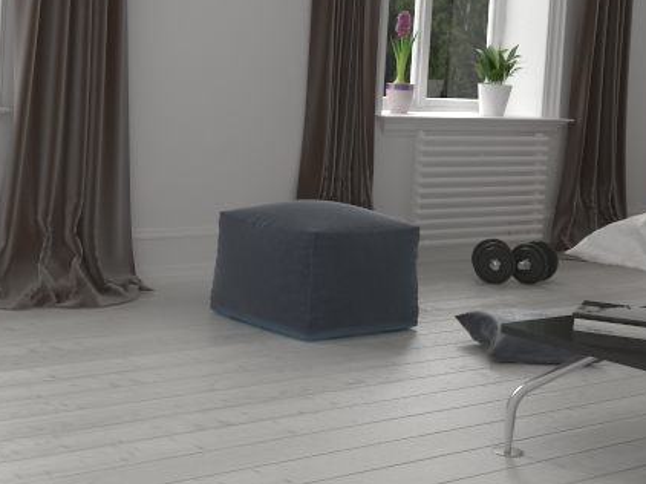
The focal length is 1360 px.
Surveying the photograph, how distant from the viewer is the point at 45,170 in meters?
4.79

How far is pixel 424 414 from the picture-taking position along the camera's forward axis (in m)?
3.72

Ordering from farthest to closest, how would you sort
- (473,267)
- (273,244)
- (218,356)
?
(473,267) > (273,244) > (218,356)

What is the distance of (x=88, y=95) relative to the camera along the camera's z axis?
4.82 meters

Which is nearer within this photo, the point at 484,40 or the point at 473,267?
the point at 473,267

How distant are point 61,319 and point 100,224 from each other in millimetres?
548

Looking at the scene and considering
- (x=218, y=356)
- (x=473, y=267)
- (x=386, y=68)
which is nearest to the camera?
(x=218, y=356)

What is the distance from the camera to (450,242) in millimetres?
6325

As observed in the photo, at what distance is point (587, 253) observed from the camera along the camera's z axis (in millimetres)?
4717

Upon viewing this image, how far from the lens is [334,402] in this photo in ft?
12.4

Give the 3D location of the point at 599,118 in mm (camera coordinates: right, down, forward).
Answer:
(1382, -623, 6897)

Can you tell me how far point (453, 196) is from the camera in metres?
6.46

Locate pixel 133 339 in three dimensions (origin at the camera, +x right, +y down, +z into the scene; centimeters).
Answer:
(-60, 31, 434)

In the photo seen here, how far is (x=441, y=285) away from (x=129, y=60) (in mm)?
1635

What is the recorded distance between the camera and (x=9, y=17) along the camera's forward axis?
4761mm

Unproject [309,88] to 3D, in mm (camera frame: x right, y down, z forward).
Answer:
(-55, -651, 5733)

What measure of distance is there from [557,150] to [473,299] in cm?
169

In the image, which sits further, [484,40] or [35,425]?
[484,40]

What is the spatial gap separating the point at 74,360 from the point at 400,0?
124 inches

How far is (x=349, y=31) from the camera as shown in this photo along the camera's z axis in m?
5.77

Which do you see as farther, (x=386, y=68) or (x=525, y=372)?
(x=386, y=68)

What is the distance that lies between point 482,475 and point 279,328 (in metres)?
1.43

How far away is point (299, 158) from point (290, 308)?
1416mm
